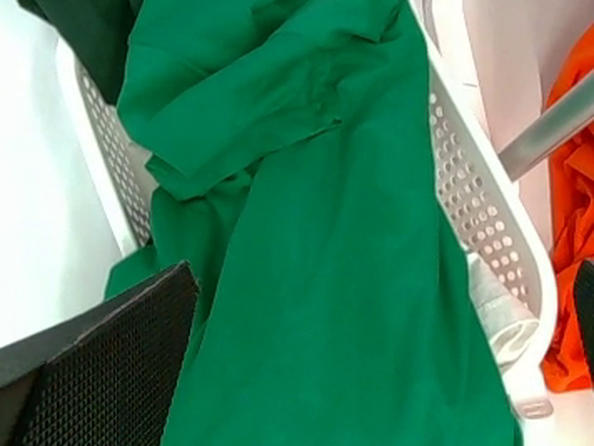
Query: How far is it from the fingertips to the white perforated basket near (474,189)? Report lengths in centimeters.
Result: 31.5 cm
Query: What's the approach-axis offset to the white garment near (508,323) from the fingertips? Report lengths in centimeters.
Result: 11.8 cm
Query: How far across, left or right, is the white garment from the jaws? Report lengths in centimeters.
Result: 7.6 cm to the right
